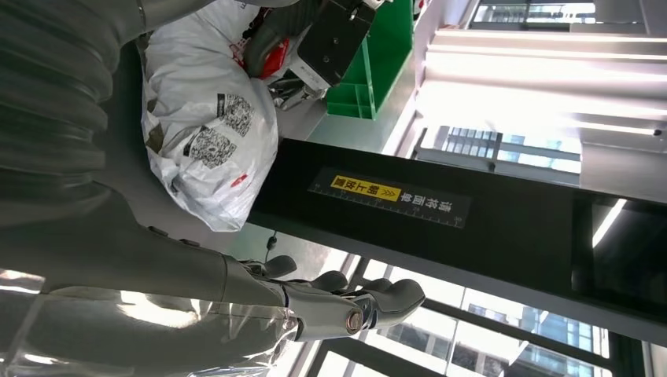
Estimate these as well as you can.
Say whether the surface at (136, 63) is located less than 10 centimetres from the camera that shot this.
No
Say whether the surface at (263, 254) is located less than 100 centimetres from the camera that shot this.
Yes
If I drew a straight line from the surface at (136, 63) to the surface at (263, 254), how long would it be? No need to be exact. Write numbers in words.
Thirty-six centimetres
